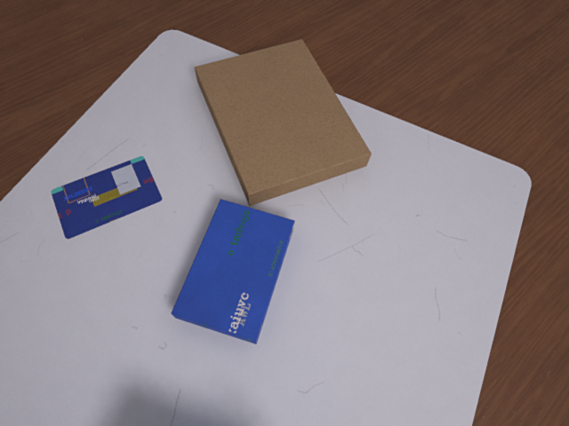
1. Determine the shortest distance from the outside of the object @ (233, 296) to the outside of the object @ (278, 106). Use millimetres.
9
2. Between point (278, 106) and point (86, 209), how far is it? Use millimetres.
198
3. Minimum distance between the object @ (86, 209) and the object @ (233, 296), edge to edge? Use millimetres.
55
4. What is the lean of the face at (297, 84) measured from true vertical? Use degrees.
90
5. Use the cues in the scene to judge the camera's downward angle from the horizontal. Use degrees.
64
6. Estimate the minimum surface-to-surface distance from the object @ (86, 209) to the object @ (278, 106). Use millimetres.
70
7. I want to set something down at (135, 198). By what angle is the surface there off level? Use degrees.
0
